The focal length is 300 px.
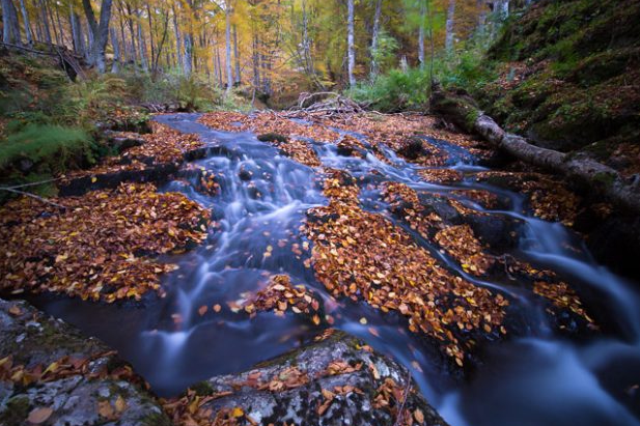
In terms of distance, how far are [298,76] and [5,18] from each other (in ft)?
61.8

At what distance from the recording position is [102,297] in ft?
11.2

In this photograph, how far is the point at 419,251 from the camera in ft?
15.6

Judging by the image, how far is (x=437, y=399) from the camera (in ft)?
9.83

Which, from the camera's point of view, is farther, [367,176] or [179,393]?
[367,176]

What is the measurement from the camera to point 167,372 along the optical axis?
2.81 m

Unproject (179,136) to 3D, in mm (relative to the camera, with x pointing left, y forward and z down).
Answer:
(3924, 8316, -2122)

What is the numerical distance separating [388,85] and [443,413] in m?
15.0

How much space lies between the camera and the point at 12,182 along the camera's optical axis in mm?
4832

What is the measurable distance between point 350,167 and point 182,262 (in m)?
4.97

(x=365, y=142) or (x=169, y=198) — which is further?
(x=365, y=142)

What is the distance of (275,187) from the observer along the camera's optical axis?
665cm

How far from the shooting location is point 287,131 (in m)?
10.3

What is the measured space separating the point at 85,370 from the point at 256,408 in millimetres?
1310

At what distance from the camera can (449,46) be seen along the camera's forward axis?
16356 mm

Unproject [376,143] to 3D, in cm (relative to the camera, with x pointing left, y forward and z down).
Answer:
(-174, 968, -218)

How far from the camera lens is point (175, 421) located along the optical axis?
1.94 m

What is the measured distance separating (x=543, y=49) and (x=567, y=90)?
14.7ft

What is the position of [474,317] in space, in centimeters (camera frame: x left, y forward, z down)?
(-194, 381, 133)

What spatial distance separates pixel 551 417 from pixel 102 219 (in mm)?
6296

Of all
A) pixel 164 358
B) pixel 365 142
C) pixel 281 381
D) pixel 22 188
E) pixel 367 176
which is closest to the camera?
pixel 281 381

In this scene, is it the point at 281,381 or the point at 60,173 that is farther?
the point at 60,173

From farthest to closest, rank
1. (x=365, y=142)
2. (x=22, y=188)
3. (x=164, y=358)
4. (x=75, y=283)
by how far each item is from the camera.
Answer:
(x=365, y=142)
(x=22, y=188)
(x=75, y=283)
(x=164, y=358)
